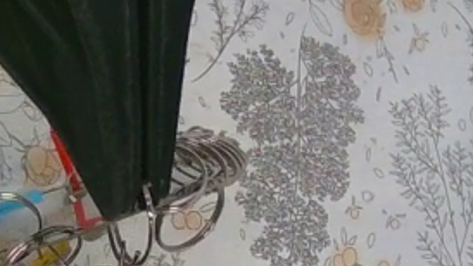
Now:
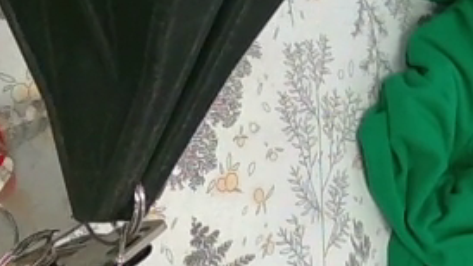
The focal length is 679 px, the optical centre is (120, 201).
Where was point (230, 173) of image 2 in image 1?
[347, 248]
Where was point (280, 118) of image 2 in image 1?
[397, 182]
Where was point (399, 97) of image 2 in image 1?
out of view
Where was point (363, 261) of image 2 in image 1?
out of view
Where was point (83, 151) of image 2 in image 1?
moved
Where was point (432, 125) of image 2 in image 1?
out of view
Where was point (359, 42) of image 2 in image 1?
out of view
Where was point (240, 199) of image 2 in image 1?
out of view
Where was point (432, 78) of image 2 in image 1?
out of view
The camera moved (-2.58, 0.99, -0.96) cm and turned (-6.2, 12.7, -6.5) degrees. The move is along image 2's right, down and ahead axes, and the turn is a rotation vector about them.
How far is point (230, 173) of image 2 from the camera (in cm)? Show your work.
Same point in image 1: (347, 248)
Lens distortion: small
Without the rotation = (347, 248) rotated by (6.2, -12.7, 6.5) degrees = (186, 190)
Disparity in x = 186 - 230 = -44 px
Pixels from centre = 186 - 120 = 66 px
Depth = (focal length * move right - pixels from centre * move ahead) / disparity = (679 * (-2.58) - 66 * (-0.96)) / (-44) = (-1751.82 - (-63.36)) / (-44) = -1688.46 / (-44) = 38.4 cm
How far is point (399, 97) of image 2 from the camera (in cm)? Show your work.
Same point in image 1: out of view, so can't triangulate
Depth ≈ 43.8 cm
